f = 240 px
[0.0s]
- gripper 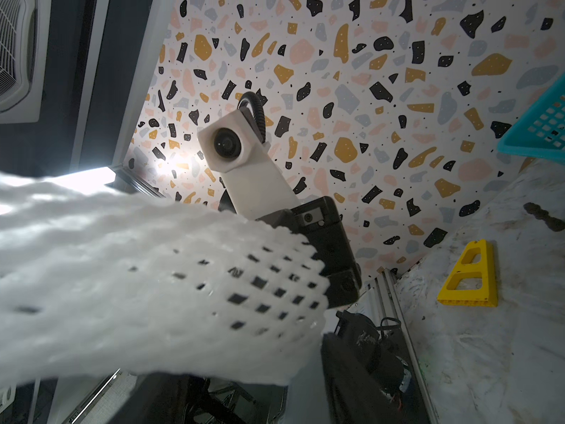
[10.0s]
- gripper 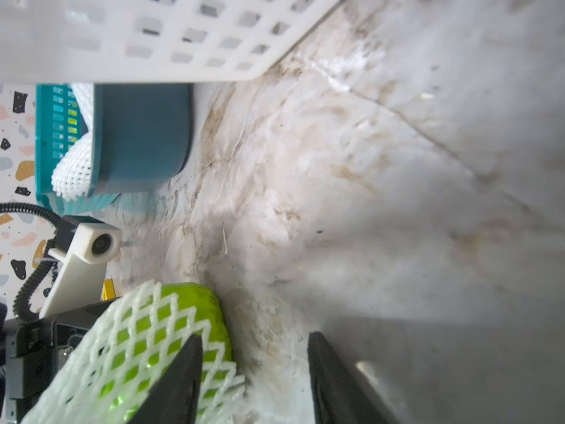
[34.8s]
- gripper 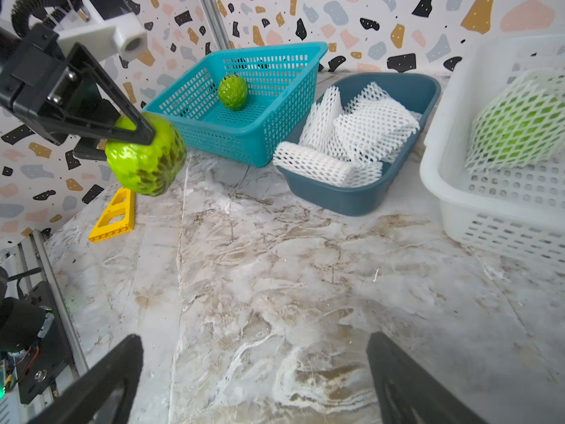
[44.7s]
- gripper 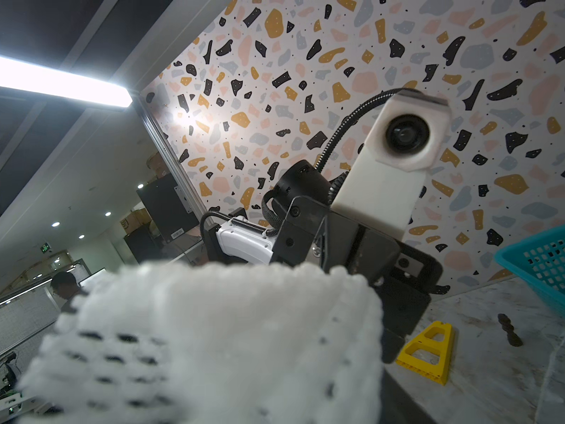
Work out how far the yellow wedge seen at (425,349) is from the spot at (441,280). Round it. 24 centimetres
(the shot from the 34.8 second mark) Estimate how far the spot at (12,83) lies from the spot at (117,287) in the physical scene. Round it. 31 centimetres
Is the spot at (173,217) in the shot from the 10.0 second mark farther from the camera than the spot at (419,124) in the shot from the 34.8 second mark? no
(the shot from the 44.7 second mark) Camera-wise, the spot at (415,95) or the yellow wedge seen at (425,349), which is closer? the spot at (415,95)
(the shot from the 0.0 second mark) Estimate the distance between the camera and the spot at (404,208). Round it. 68 centimetres
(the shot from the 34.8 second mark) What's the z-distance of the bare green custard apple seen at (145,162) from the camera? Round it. 20 centimetres
